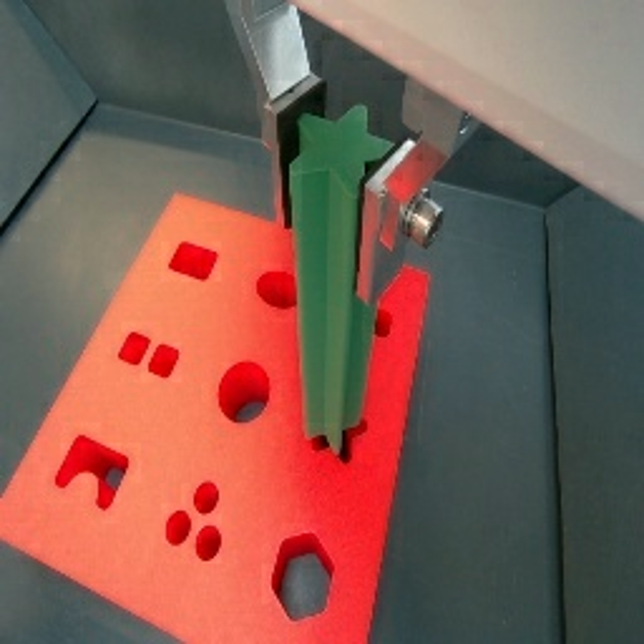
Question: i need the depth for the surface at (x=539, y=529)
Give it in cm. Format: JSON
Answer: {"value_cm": 28}

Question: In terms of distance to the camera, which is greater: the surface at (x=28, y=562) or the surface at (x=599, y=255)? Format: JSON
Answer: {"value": "surface at (x=599, y=255)"}

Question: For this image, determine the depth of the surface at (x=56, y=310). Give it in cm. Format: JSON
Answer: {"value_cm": 36}

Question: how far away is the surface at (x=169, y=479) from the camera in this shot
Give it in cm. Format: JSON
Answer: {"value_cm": 25}

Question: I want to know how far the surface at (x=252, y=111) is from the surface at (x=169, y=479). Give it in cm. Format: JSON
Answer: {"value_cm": 32}

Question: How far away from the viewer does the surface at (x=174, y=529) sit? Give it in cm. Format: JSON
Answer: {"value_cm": 24}

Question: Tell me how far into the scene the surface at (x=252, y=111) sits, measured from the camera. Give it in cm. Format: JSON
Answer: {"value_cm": 44}

